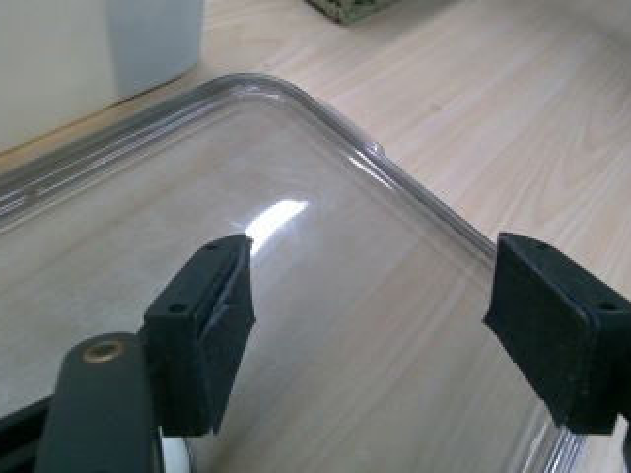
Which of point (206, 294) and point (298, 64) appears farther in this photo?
point (298, 64)

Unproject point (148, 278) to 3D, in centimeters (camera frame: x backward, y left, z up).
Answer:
(-14.7, 5.6, -1.4)

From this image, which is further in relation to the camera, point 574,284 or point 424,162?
point 424,162

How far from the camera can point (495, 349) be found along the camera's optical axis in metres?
0.16

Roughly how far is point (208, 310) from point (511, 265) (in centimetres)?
6.4

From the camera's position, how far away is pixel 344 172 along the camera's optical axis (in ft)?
0.63

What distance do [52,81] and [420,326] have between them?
15.7cm

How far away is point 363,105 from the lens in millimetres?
223

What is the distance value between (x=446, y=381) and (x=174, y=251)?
4.22 inches

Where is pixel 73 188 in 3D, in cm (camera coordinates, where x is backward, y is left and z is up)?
(-15.8, 8.8, 1.8)

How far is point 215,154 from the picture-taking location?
0.18 meters

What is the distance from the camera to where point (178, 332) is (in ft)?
0.22

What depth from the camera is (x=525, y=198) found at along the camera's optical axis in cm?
21.3

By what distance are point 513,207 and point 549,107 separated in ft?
0.33

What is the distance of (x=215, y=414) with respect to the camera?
7.6cm

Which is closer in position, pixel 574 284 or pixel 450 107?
pixel 574 284

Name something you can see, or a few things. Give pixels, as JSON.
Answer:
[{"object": "clear tray", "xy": [377, 152]}]

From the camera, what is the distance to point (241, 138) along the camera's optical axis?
0.19m
